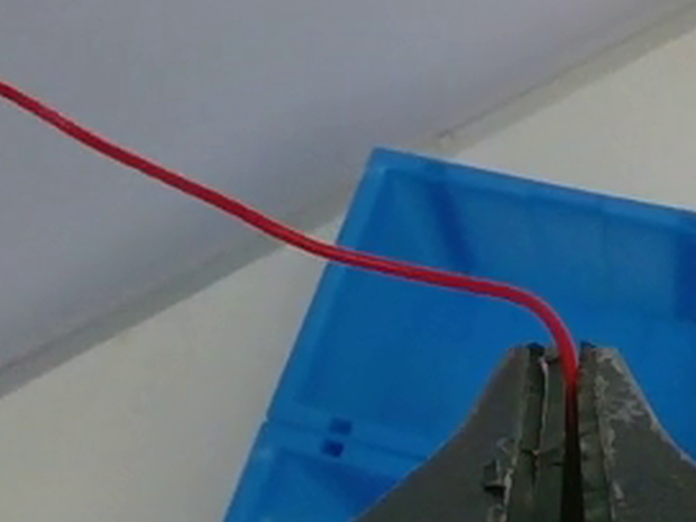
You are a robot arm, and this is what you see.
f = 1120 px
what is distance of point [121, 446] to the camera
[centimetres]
It's about 67.3 centimetres away.

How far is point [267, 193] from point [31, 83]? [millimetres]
Close to 171 millimetres.

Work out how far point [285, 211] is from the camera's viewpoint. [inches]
Depth: 28.3 inches.

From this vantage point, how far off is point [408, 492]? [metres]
It's about 0.095 metres away.

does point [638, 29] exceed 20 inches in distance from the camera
Yes

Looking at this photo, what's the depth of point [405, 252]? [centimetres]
Roughly 60.8 centimetres.

